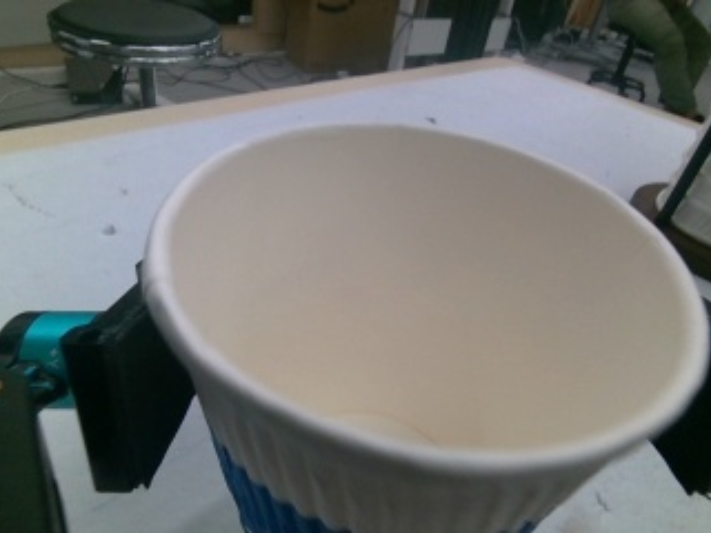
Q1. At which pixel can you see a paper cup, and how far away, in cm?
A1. (414,334), 11.4 centimeters

